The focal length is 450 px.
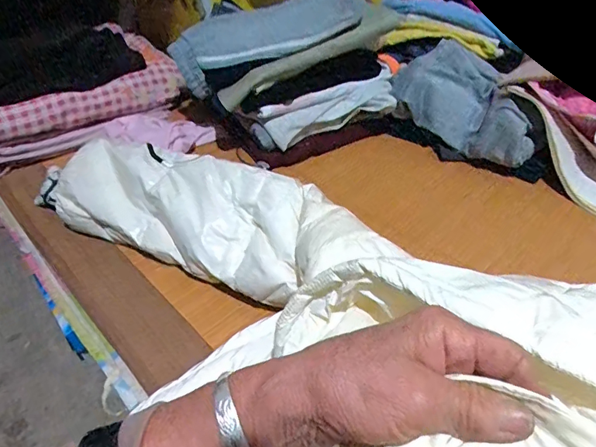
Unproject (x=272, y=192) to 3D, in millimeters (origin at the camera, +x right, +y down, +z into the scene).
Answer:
(-29, -34, 501)

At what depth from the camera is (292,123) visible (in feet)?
2.204

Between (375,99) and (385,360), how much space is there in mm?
567

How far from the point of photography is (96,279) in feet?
1.776

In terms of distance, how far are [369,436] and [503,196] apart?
514 mm

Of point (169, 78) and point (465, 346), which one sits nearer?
point (465, 346)

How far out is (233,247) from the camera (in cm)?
49.3

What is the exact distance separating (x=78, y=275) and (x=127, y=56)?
1.799ft

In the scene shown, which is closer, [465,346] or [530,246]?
[465,346]

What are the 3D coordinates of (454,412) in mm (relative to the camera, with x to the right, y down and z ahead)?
(70, 84, 199)

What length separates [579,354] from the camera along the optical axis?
221 millimetres

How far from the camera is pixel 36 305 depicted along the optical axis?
3.088ft

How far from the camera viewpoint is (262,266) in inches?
17.92

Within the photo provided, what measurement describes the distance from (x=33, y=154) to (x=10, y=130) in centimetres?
6.3

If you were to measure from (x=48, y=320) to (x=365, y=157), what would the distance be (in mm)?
725

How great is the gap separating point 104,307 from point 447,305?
1.340 feet

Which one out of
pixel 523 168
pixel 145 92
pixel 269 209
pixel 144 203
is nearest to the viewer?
pixel 269 209

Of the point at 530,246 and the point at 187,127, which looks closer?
the point at 530,246

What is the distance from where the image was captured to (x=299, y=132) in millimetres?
681

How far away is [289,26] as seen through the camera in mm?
751

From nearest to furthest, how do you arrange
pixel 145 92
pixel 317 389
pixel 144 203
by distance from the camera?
1. pixel 317 389
2. pixel 144 203
3. pixel 145 92

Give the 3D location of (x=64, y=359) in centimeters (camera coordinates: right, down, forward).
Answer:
(-45.5, 26.4, 87.1)

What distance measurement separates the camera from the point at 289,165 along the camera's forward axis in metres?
0.699
